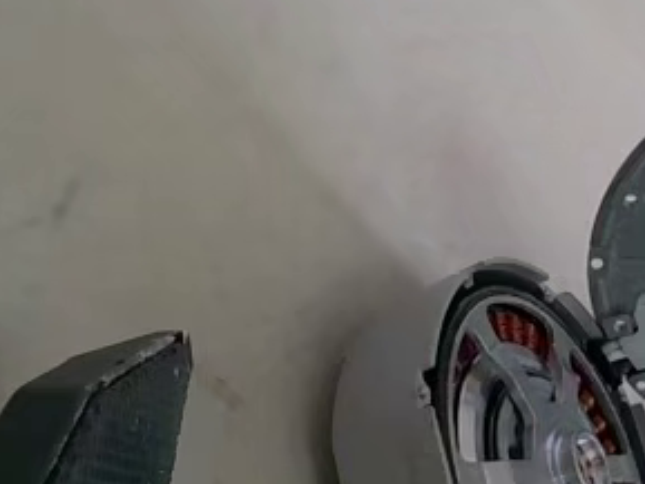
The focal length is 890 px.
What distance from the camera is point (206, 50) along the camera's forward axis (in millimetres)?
189

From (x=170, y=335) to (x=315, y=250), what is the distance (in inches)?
3.51

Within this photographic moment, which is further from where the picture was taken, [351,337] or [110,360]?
[351,337]

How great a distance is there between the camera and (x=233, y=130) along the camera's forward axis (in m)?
0.184

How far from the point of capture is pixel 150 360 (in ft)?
0.311

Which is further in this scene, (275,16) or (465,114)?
(465,114)

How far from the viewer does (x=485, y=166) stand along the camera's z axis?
0.266 metres

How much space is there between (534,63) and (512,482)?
21.7 centimetres

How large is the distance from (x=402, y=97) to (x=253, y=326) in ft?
0.344

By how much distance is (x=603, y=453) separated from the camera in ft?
0.589

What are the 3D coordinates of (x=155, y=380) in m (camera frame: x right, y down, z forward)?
(-0.018, 0.015, 0.096)

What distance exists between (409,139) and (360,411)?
0.333ft

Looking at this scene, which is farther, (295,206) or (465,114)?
(465,114)

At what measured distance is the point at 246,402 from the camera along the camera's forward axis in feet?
0.502

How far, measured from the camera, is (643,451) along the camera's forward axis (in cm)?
18.9

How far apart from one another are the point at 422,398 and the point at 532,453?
2.9 centimetres

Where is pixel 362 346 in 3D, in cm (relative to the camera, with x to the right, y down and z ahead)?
(0.8, 2.1, 17.1)

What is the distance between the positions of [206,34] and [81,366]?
0.117 metres

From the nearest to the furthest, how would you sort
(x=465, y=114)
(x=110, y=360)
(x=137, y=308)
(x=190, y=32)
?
(x=110, y=360) → (x=137, y=308) → (x=190, y=32) → (x=465, y=114)

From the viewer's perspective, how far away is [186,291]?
6.07 inches

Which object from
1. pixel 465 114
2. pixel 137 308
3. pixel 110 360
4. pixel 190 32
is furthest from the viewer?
pixel 465 114

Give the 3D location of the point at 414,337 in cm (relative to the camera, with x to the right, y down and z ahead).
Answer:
(1.7, 1.8, 16.0)

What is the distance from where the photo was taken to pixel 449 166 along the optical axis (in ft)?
0.817
